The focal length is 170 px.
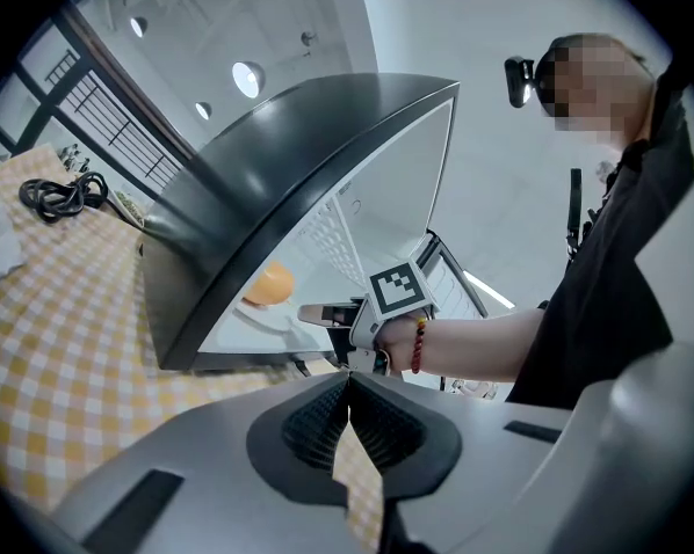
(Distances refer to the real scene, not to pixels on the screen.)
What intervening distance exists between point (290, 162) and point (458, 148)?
313.1 cm

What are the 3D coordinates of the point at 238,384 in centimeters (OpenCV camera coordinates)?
(-12.2, 11.9, 15.8)

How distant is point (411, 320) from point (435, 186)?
0.302 metres

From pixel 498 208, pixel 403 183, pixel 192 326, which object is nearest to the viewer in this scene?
pixel 192 326

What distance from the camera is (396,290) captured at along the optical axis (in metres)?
0.196

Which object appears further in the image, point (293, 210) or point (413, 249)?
point (413, 249)

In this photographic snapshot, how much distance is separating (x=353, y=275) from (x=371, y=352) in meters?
0.256

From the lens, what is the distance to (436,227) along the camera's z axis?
352.4 cm

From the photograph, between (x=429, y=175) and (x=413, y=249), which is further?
(x=413, y=249)

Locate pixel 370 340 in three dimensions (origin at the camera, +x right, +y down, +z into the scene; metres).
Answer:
(0.027, 0.070, 0.187)

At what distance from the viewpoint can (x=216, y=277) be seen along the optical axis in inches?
3.73

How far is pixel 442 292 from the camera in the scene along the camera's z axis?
508 millimetres

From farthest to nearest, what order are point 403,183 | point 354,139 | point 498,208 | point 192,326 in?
point 498,208
point 403,183
point 354,139
point 192,326

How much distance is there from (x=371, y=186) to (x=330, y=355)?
1.507 ft

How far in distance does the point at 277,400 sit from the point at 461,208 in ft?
12.081

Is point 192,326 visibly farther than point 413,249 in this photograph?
No

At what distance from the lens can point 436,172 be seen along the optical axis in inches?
11.76

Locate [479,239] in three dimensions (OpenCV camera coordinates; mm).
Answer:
(2613, -767, 2955)

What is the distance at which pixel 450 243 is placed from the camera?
359.6cm

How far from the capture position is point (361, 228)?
54.6 centimetres

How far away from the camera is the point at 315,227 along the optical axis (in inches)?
12.41

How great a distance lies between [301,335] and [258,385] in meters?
0.139

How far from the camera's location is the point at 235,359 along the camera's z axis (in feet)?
0.468
